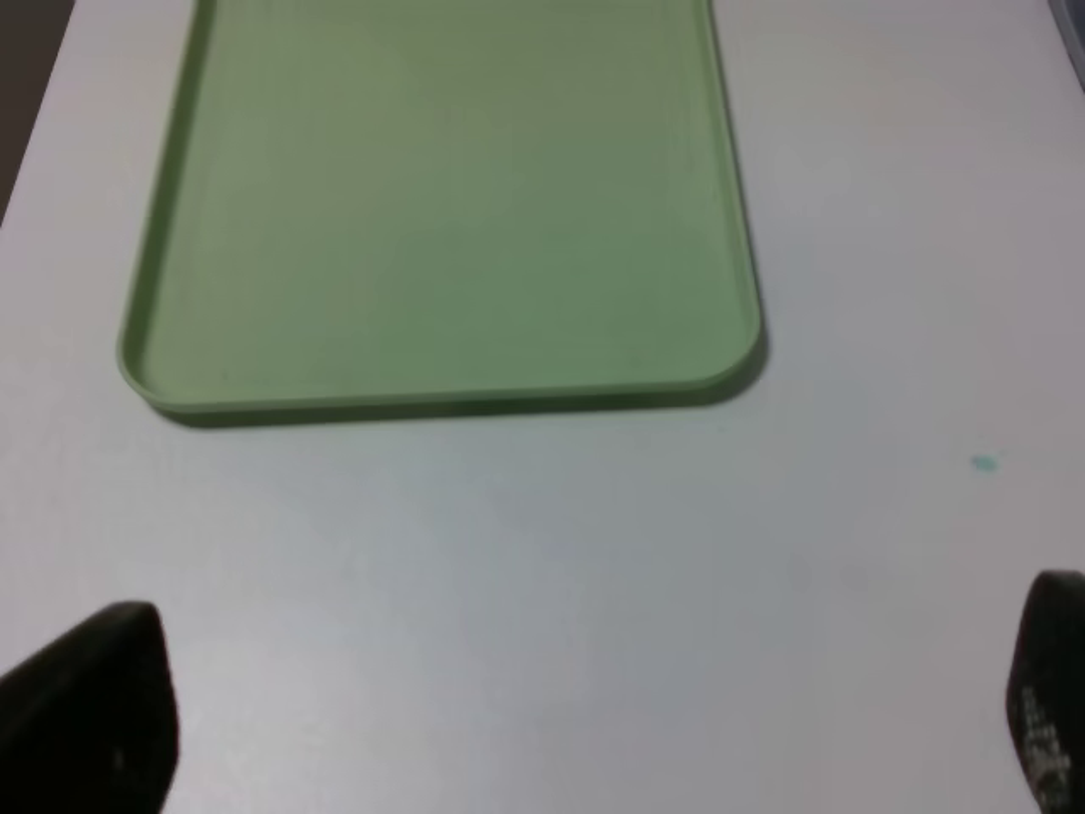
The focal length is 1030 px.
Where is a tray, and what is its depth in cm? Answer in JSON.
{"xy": [443, 402], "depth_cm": 42.4}
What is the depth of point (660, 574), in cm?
38.2
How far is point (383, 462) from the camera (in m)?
0.411
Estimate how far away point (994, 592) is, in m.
0.374
